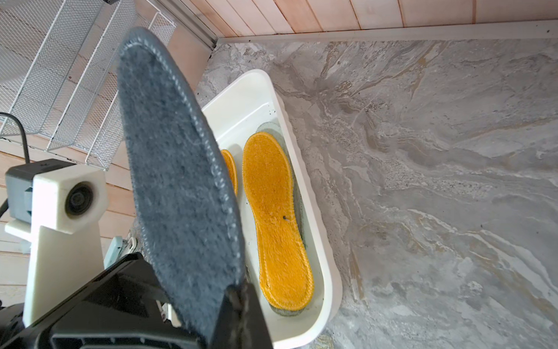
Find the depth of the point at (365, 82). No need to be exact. Along the camera's viewing axis, the point at (365, 82) is 14 inches out.
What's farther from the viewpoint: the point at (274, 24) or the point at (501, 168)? As for the point at (274, 24) and the point at (501, 168), the farther away is the point at (274, 24).
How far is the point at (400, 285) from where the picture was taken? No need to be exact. The estimated depth of the point at (400, 285) from the camera is 11 inches.
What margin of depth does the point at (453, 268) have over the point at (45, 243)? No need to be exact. The point at (453, 268) sits deeper in the scene than the point at (45, 243), by 6 inches.
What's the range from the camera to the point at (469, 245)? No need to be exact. The point at (469, 245) lies at roughly 11 inches from the camera.
